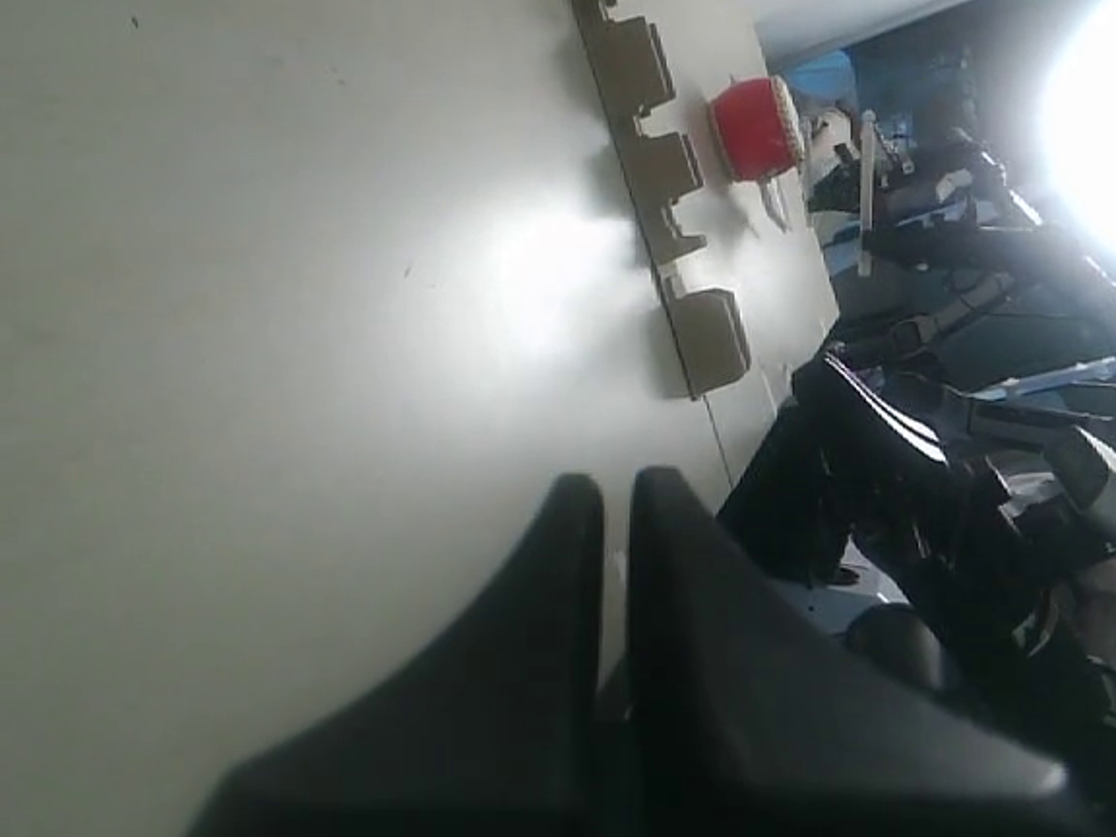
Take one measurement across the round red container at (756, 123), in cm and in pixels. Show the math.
Actual span: about 14.3 cm
Opposite edges: (741, 79), (774, 178)
Span in pixels = sqrt((774 - 741)^2 + (178 - 79)^2) = 104 px
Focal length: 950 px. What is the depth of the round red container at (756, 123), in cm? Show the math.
Distance = focal length * actual span / span in pixels = 950 * 14.3 / 104 = 130.6 cm
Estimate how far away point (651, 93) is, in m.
0.831
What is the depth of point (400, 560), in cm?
38.8
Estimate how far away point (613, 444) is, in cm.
63.3
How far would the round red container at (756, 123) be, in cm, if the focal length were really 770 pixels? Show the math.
Distance = focal length * actual span / span in pixels = 770 * 14.3 / 104 = 105.9 cm
